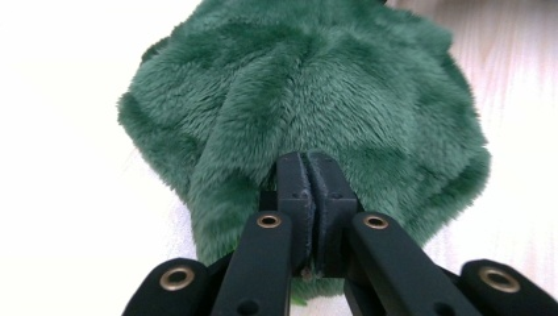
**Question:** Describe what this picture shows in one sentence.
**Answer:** A black gripper with its jaws together is at the near edge of a dark green, plush piece of fabric lying on a pale surface.

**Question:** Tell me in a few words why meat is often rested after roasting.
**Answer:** to help it keep its juices

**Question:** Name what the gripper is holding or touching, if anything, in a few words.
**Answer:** a green fuzzy cloth

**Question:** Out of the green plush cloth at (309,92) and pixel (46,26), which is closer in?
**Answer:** The green plush cloth at (309,92).

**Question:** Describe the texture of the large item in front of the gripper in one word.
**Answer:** fuzzy

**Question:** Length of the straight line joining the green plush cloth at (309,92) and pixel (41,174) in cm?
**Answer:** 16 centimetres.

